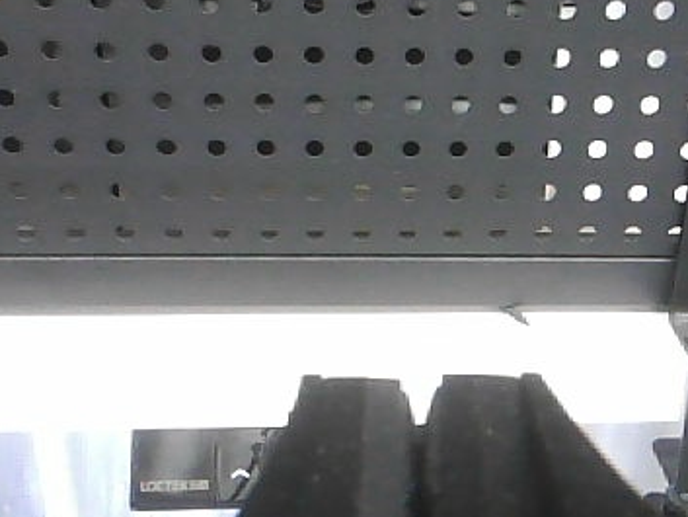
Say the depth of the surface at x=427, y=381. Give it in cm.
approx. 33.9 centimetres
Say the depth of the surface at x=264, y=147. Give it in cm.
approx. 33.9 centimetres
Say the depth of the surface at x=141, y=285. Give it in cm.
approx. 35.9 centimetres
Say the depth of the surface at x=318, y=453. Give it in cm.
approx. 9.5 centimetres
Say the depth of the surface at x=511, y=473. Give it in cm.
approx. 9.3 centimetres
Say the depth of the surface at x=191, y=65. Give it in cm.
approx. 32.1 centimetres
